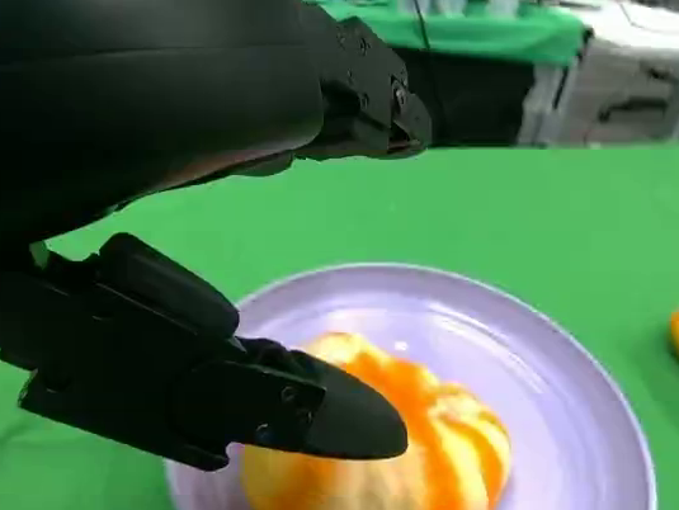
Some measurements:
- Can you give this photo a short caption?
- Black gripper above a lavender plate
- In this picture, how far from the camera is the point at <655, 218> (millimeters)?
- 420 millimetres
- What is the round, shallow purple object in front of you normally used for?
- It is normally used for holding or serving food.
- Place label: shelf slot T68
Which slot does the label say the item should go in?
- Shelf slot T68
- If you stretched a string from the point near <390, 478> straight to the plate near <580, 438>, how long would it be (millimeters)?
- 106 millimetres
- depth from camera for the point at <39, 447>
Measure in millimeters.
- 207 millimetres
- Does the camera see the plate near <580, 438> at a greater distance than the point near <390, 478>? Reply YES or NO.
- YES
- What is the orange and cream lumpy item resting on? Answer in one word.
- Plate
